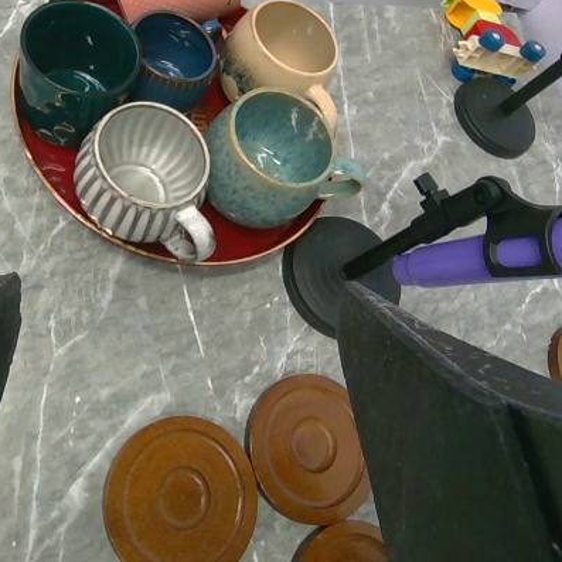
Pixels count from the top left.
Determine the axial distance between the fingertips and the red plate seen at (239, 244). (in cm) 20.7 cm
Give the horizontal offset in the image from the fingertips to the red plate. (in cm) right 3.8 cm
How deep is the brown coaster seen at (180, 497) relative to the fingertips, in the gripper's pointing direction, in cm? 1.6 cm
